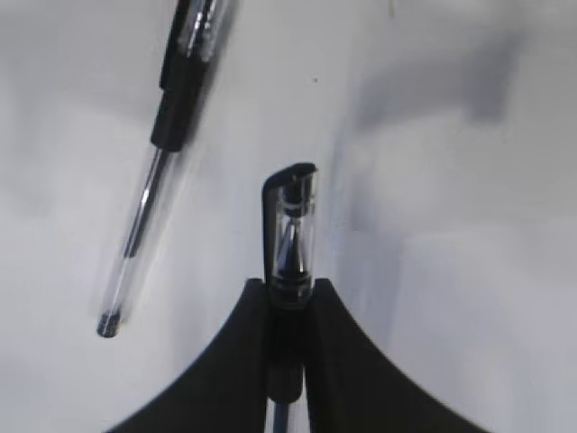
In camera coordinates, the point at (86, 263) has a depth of 170mm.
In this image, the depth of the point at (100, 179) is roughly 155mm.
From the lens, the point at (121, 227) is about 163mm away.
